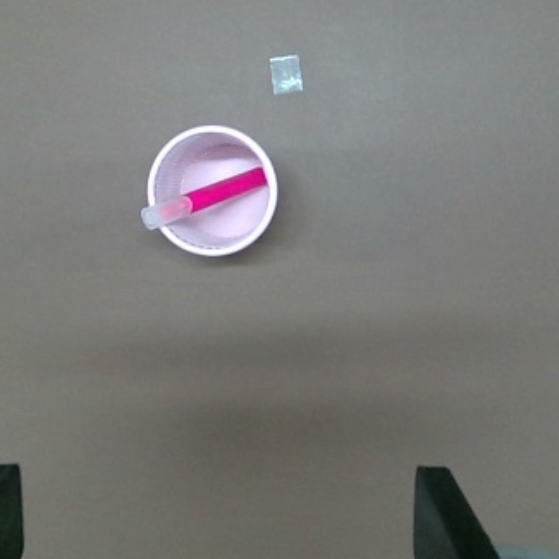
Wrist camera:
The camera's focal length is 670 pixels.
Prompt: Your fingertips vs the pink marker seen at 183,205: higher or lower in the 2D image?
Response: In the 2D image, the fingertips appear lower than the pink marker seen at 183,205.

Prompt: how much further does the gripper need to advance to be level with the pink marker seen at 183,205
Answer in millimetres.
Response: About 304 mm, forward only.

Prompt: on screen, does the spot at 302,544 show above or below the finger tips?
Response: The spot at 302,544 appears below the finger tips in the picture.

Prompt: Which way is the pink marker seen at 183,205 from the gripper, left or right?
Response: It's left for the pink marker seen at 183,205.

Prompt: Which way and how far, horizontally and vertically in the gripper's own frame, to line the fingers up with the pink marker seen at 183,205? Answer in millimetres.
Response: Move the gripper 46 mm left and 52 mm up.

